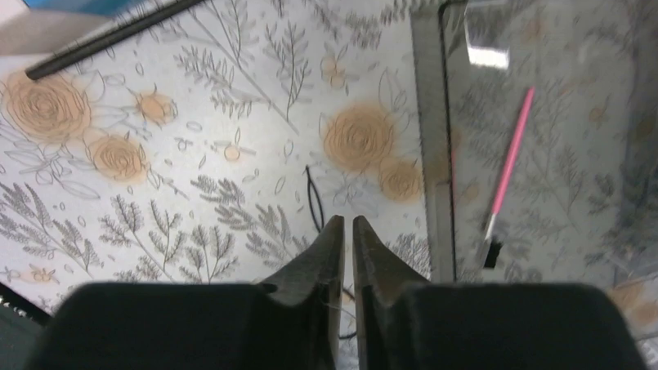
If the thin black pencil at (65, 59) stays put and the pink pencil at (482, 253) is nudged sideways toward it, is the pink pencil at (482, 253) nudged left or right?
Left.
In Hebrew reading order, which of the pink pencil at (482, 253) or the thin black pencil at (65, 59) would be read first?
The pink pencil.
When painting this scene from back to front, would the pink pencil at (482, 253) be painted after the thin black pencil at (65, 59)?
No.
